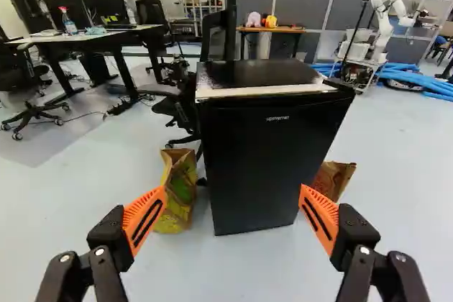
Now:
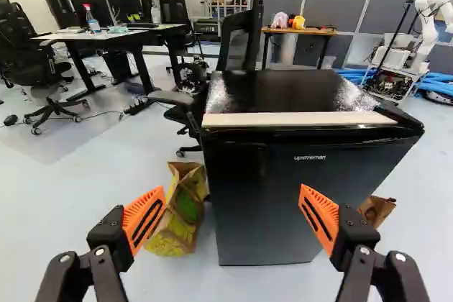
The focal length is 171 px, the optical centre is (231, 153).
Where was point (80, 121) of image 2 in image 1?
[63, 124]
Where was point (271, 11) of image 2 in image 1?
[245, 11]
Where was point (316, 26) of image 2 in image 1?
[287, 25]
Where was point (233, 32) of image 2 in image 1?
[212, 29]
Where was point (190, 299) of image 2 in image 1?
[191, 266]
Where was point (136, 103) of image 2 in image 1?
[120, 103]
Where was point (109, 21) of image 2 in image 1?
[86, 22]
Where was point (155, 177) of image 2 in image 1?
[147, 170]
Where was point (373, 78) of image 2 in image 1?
[340, 71]
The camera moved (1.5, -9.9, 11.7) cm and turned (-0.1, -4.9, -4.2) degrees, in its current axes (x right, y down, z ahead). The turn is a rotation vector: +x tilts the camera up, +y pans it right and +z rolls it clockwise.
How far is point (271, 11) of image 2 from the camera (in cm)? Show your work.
Match in image 1: (245, 11)
Lens distortion: small
With the camera's turn undone = (245, 11) rotated by (0.1, 4.9, 4.2) degrees = (270, 11)
Parallax in x = 270 - 271 = -1 px, too small to triangulate
Estimated depth ~ 255.6 cm
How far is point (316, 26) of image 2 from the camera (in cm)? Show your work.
Match in image 1: (287, 25)
Lens distortion: small
With the camera's turn undone = (287, 25) rotated by (0.1, 4.9, 4.2) degrees = (314, 25)
Parallax in x = 314 - 316 = -2 px, too small to triangulate
Estimated depth ~ 251.6 cm
